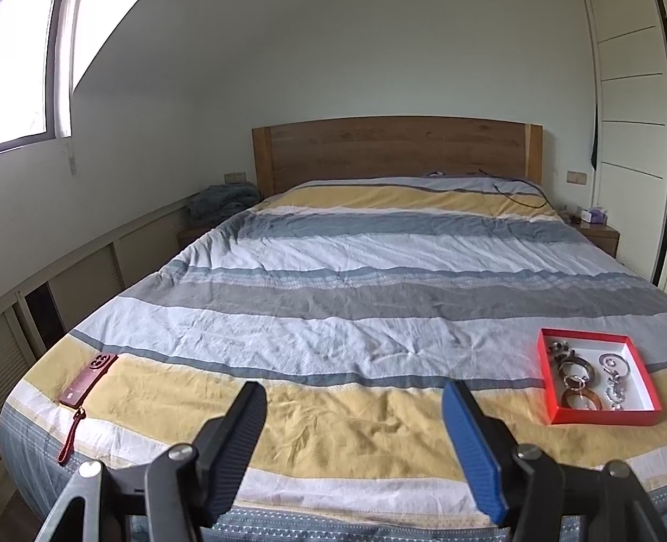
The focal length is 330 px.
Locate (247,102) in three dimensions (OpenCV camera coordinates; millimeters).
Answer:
(-592, -1150, 2012)

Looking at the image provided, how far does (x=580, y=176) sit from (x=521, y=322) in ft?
6.39

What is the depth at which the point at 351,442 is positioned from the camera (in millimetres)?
390

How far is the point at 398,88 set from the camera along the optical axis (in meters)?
1.84

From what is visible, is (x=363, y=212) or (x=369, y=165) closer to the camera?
(x=363, y=212)

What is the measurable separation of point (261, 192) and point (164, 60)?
3.777ft

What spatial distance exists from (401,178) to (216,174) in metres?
1.32

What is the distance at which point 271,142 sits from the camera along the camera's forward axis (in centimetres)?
206.5

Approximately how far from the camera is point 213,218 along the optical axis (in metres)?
2.02

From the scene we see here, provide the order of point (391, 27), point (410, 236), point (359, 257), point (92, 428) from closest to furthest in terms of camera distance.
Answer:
point (92, 428) < point (359, 257) < point (410, 236) < point (391, 27)

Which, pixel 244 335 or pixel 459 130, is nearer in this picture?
pixel 244 335

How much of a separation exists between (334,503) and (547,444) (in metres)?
0.29

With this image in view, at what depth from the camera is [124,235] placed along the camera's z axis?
153.0 centimetres

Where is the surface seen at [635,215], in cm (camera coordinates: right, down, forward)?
(176.2, -38.2, 134.4)

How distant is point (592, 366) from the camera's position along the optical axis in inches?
17.76

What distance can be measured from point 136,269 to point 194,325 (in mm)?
1244

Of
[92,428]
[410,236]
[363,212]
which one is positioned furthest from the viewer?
[363,212]

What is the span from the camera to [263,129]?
202.3 cm

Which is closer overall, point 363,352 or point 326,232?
point 363,352

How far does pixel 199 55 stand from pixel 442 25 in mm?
1649

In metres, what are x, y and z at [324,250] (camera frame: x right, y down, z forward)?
(-0.031, -0.069, 1.097)

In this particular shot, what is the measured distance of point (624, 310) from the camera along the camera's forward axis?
1.906 ft

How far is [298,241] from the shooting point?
120.8cm
